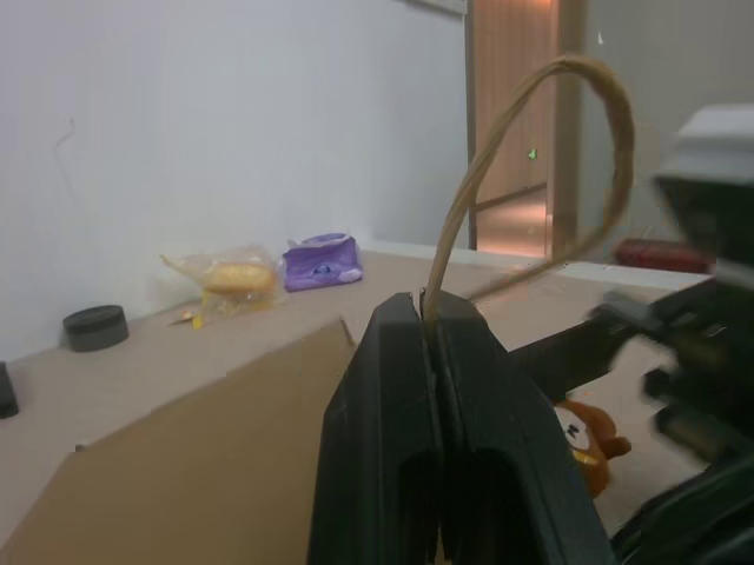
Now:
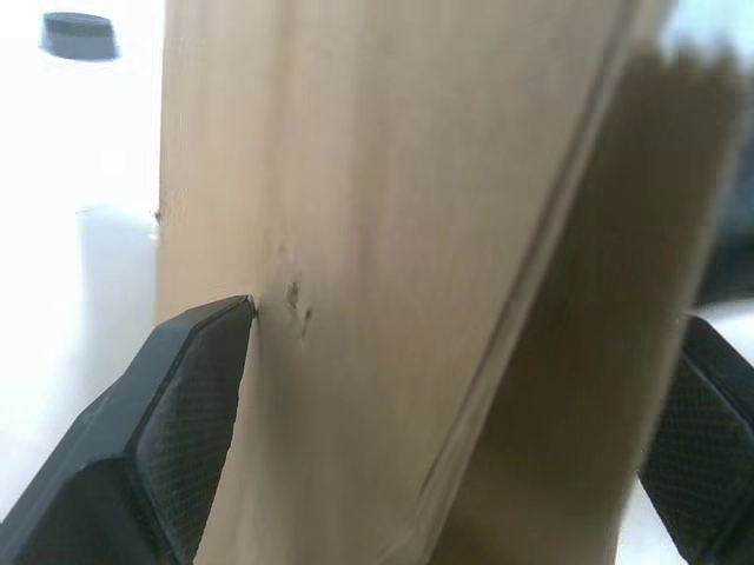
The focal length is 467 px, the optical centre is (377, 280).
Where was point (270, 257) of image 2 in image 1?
out of view
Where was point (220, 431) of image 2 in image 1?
on the gripper
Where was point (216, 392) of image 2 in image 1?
on the gripper
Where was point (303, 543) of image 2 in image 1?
out of view
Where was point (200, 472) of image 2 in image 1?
on the gripper
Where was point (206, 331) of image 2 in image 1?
on the gripper
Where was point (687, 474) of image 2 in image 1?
out of view
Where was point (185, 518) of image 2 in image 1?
on the gripper
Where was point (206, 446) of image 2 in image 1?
on the gripper
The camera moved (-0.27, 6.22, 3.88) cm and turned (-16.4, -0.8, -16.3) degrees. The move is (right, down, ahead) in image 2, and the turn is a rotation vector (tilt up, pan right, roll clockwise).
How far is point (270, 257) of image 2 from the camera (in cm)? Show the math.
Match in image 1: out of view, so can't triangulate
Estimated depth ~ 9.3 cm
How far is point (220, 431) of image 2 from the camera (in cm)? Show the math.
Match in image 1: it moves with the camera, so can't triangulate
Estimated depth ~ 7.7 cm
